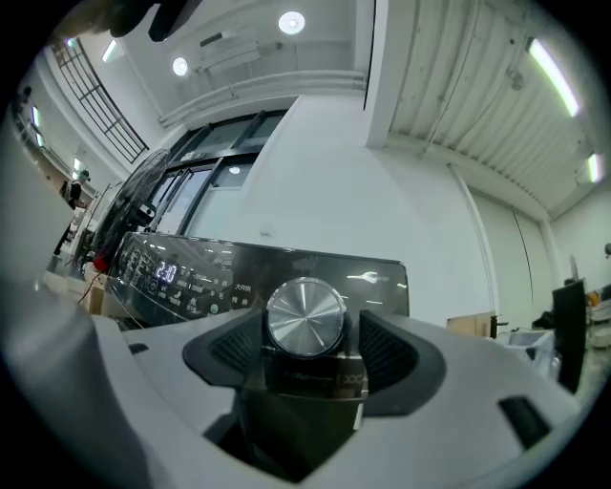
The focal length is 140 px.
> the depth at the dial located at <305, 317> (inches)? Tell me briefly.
The estimated depth of the dial located at <305, 317> from the camera is 3.9 inches.
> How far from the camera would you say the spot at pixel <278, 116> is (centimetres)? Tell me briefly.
The range from the camera to the spot at pixel <278, 116> is 290.7 centimetres.
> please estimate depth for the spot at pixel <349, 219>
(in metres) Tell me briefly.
Along the camera's viewing axis, the spot at pixel <349, 219> is 1.062 metres out.
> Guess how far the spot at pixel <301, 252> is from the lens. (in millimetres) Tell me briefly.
The spot at pixel <301, 252> sits 145 millimetres from the camera.
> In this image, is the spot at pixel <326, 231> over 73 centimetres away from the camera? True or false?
True.
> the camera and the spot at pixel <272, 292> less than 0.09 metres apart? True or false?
False.
